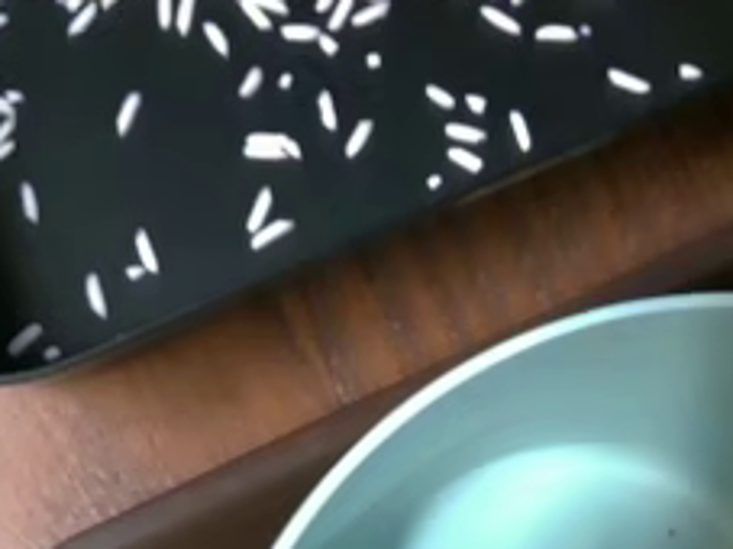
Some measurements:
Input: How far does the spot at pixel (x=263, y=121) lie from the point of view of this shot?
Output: From the lens, the spot at pixel (x=263, y=121) is about 17 centimetres away.
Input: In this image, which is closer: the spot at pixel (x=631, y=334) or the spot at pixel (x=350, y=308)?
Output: Comparing the spot at pixel (x=631, y=334) with the spot at pixel (x=350, y=308), the nearer to the camera is the spot at pixel (x=631, y=334).
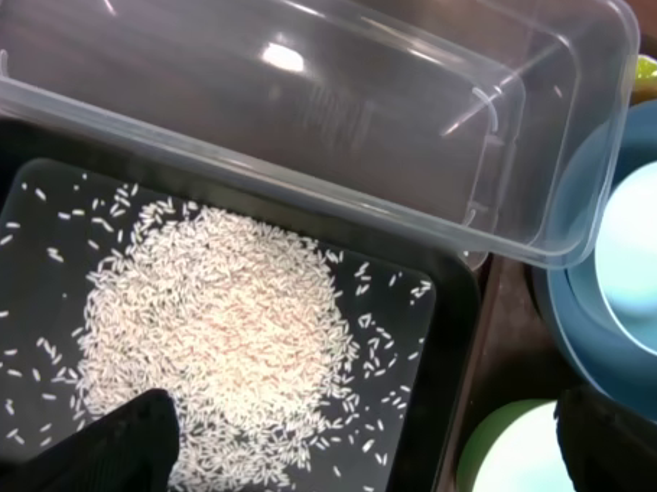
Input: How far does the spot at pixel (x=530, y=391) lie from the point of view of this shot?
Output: From the lens, the spot at pixel (x=530, y=391) is about 30 centimetres away.
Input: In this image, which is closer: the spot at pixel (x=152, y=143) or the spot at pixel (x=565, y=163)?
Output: Comparing the spot at pixel (x=152, y=143) with the spot at pixel (x=565, y=163), the nearer to the camera is the spot at pixel (x=152, y=143).
